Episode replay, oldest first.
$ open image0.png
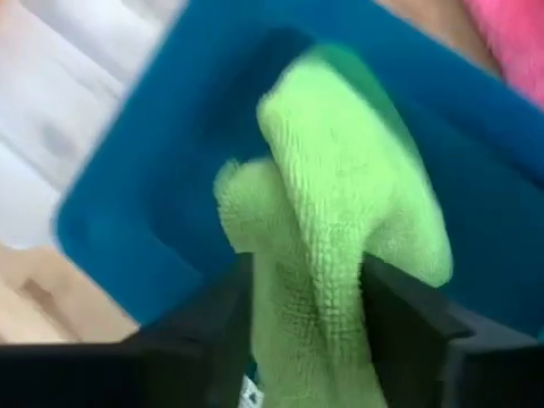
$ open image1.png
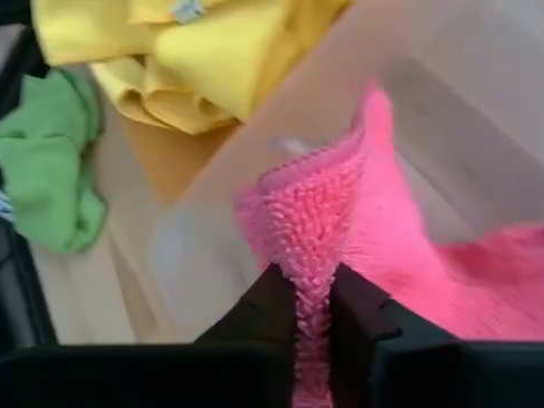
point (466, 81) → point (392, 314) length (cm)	18.2
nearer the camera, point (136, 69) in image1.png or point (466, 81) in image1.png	point (466, 81) in image1.png
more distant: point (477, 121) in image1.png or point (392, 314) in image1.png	point (477, 121) in image1.png
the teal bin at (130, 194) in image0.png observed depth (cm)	23.4
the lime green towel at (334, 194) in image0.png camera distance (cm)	9.9
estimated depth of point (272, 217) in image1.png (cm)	9.1
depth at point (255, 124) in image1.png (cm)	20.1
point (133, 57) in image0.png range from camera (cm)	25.5
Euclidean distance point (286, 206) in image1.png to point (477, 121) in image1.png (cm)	15.7
